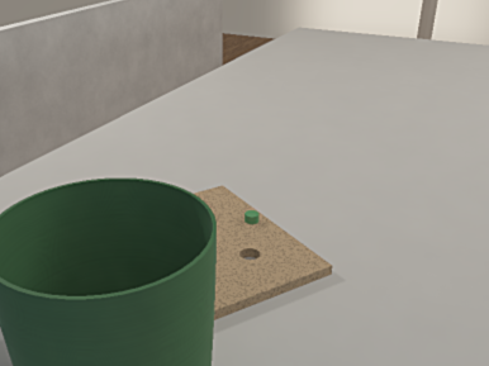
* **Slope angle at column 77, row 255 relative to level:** 87°
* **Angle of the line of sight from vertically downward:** 64°
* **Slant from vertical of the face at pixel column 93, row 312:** 1°
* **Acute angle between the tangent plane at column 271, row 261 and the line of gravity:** 90°
